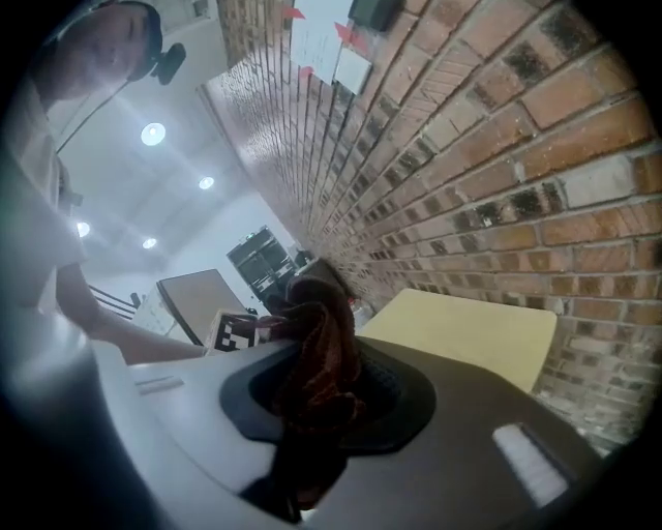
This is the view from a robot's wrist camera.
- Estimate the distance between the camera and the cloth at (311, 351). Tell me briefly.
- The cloth at (311, 351) is at a depth of 8 cm.
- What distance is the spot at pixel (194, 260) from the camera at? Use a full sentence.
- The spot at pixel (194, 260) lies at roughly 475 cm from the camera.
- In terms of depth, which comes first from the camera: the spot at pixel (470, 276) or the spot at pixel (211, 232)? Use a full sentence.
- Of the spot at pixel (470, 276) and the spot at pixel (211, 232), the lower depth value goes to the spot at pixel (470, 276).
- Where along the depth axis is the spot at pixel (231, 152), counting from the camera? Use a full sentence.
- Relative to the camera, the spot at pixel (231, 152) sits at a depth of 403 cm.
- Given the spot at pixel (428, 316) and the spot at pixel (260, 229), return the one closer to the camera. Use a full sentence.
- Of the spot at pixel (428, 316) and the spot at pixel (260, 229), the lower depth value goes to the spot at pixel (428, 316).
